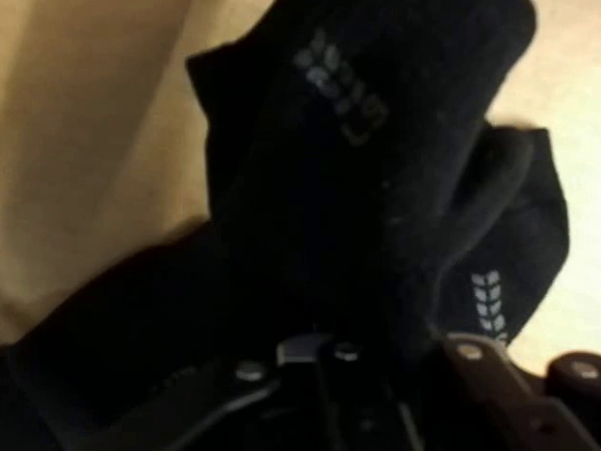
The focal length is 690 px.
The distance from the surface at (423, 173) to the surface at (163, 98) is 10.2 centimetres.
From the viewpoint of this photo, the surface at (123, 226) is 20.9 centimetres away.
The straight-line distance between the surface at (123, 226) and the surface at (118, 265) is 1.2 centimetres.
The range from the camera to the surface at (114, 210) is 20.7 centimetres.
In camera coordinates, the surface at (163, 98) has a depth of 19.8 centimetres.
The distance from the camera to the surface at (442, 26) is 12.0 centimetres.
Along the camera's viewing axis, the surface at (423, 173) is 12.1 centimetres out.
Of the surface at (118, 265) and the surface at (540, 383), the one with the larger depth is the surface at (118, 265).
